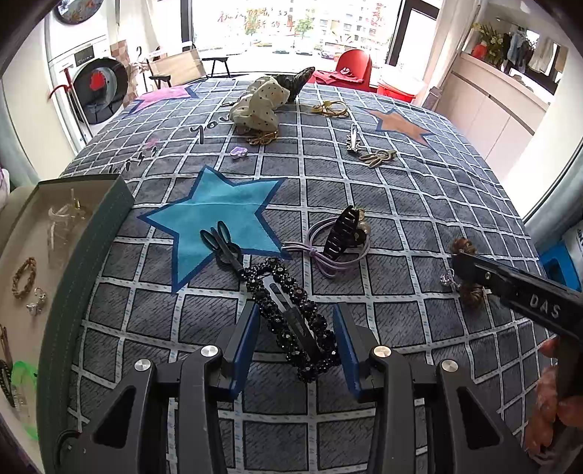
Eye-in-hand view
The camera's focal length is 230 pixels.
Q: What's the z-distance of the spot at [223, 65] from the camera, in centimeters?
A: About 128.0cm
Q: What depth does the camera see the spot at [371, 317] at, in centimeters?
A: About 14.2cm
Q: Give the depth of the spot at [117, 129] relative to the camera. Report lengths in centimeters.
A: About 28.9cm
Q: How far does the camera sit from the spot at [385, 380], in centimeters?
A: About 6.1cm
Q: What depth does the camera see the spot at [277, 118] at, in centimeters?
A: About 26.6cm
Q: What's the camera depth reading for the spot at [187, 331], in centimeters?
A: About 12.7cm
